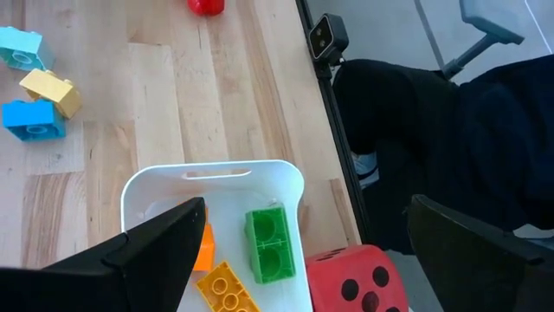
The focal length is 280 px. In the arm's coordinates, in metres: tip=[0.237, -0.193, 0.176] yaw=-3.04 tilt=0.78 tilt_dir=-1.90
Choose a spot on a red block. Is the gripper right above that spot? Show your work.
Red block: pixel (355, 281)
Where the gripper would land: (217, 237)
Offset right in the picture ≈ 0.100 m
Offset up in the picture ≈ -0.037 m
Picture right, in the arm's axes = (cos(yaw), sin(yaw)) = (cos(-3.04), sin(-3.04)) = (-0.995, -0.101)
Picture up, in the arm's axes = (-sin(yaw), cos(yaw)) = (0.101, -0.995)
Move = offset right × picture right + offset up × picture up = 0.100 × (-0.995, -0.101) + (-0.037) × (0.101, -0.995) = (-0.103, 0.027) m
Goal = tip + move = (0.237, -0.193) + (-0.103, 0.027) = (0.134, -0.166) m
Distance to move = √((-0.103)² + 0.027²) = 0.106 m
Lined up (within 0.02 m)? 0.106 ≥ 0.02, so no
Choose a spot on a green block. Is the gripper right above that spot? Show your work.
Green block: pixel (272, 261)
Where the gripper would land: (217, 237)
Offset right in the picture ≈ 0.044 m
Offset up in the picture ≈ -0.022 m
Picture right, in the arm's axes = (cos(yaw), sin(yaw)) = (cos(-3.04), sin(-3.04)) = (-0.995, -0.101)
Picture up, in the arm's axes = (-sin(yaw), cos(yaw)) = (0.101, -0.995)
Move = offset right × picture right + offset up × picture up = 0.044 × (-0.995, -0.101) + (-0.022) × (0.101, -0.995) = (-0.046, 0.017) m
Goal = tip + move = (0.237, -0.193) + (-0.046, 0.017) = (0.191, -0.176) m
Distance to move = √((-0.046)² + 0.017²) = 0.049 m
Lined up (within 0.02 m)? 0.049 ≥ 0.02, so no
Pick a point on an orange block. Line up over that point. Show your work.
Orange block: pixel (206, 254)
Where the gripper would land: (217, 237)
Offset right in the picture ≈ -0.019 m
Offset up in the picture ≈ -0.017 m
Picture right, in the arm's axes = (cos(yaw), sin(yaw)) = (cos(-3.04), sin(-3.04)) = (-0.995, -0.101)
Picture up, in the arm's axes = (-sin(yaw), cos(yaw)) = (0.101, -0.995)
Move = offset right × picture right + offset up × picture up = -0.019 × (-0.995, -0.101) + (-0.017) × (0.101, -0.995) = (0.017, 0.019) m
Goal = tip + move = (0.237, -0.193) + (0.017, 0.019) = (0.254, -0.174) m
Distance to move = √(0.017² + 0.019²) = 0.025 m
Lined up before moving (within 0.02 m)? 0.025 ≥ 0.02, so no
